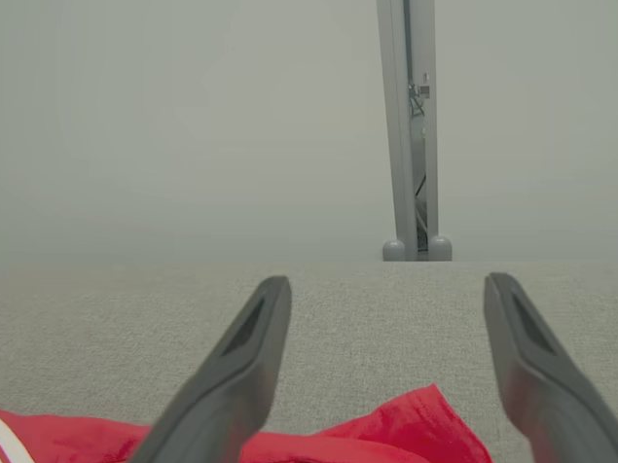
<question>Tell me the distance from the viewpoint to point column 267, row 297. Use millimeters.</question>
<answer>100 mm</answer>
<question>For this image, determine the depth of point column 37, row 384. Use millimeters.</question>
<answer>394 mm</answer>
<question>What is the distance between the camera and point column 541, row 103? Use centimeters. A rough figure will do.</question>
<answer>65 cm</answer>
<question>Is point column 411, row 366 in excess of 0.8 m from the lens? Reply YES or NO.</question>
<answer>NO</answer>
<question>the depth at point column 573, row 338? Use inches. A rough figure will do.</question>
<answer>13 in</answer>
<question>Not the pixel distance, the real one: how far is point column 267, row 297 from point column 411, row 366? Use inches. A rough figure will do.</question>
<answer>10 in</answer>
